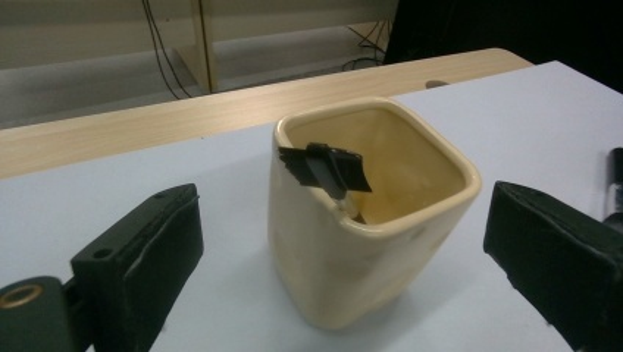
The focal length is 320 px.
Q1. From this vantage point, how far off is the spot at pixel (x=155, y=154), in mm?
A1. 277 mm

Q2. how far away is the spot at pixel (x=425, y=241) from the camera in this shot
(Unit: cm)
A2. 15 cm

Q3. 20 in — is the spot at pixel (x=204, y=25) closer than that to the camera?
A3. no

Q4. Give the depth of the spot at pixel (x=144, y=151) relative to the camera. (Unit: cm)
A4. 28 cm

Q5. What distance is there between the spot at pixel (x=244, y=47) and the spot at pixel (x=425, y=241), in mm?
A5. 1582 mm

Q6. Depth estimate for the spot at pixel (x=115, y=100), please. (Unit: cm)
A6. 127 cm

